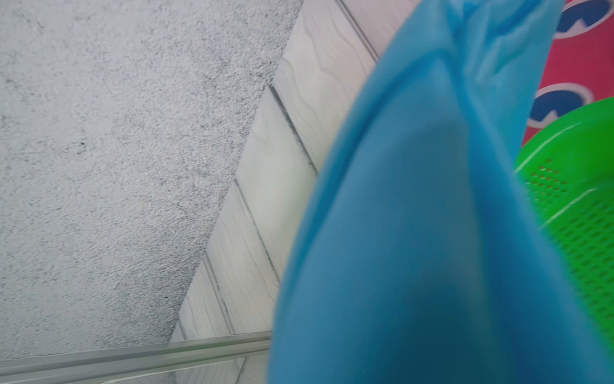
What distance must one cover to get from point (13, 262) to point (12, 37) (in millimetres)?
207

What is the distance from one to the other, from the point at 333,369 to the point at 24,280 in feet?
1.179

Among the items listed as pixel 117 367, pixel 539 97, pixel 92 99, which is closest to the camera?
pixel 92 99

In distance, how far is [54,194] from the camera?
24.3cm

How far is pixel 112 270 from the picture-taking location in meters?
0.307

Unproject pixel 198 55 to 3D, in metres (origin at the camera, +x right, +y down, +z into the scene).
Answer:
(-0.116, -0.136, 0.266)

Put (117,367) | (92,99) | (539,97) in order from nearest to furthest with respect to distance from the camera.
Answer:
(92,99)
(539,97)
(117,367)

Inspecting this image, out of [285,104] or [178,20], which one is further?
[285,104]

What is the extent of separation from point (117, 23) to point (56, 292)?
29.4 cm

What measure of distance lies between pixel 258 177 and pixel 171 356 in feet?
0.963

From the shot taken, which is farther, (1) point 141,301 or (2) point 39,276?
(1) point 141,301

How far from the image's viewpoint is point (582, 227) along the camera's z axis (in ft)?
0.776

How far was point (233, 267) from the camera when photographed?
1.173ft

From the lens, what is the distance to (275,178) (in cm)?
33.1

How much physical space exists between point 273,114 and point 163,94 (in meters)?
0.125

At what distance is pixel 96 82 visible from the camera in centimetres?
22.8

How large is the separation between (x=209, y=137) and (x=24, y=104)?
0.513 ft

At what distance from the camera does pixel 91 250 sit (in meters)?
0.284

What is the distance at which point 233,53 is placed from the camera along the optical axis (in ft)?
0.933

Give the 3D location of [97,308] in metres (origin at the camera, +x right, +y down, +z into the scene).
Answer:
(-0.286, 0.150, 0.315)

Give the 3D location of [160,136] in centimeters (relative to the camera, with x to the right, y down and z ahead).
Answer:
(-16.8, -5.9, 27.8)

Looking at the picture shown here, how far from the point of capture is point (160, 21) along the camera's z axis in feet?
0.777
